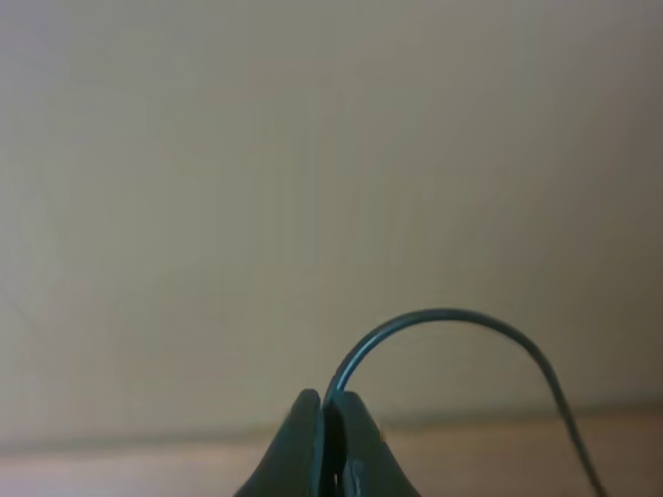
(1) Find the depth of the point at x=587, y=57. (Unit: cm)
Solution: 28.4 cm or so.
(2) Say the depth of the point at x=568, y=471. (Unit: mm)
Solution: 456 mm, roughly.
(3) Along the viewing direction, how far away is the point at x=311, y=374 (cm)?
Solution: Its depth is about 45.5 cm.
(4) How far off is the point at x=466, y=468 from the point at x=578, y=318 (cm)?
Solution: About 20.0 cm apart.
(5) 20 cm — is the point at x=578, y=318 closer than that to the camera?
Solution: no
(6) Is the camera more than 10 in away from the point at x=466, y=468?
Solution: yes
